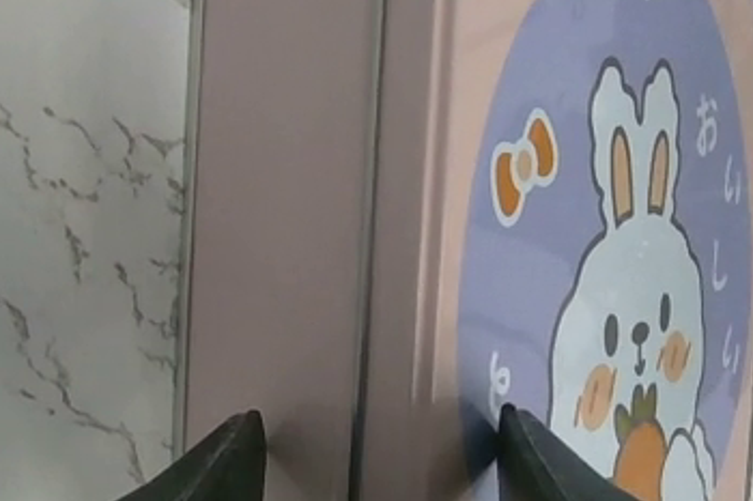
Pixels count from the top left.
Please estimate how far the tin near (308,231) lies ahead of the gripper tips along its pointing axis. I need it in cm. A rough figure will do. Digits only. 2
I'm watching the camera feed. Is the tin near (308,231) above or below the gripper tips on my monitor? above
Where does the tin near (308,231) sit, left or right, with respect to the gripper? left
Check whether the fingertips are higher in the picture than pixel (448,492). yes
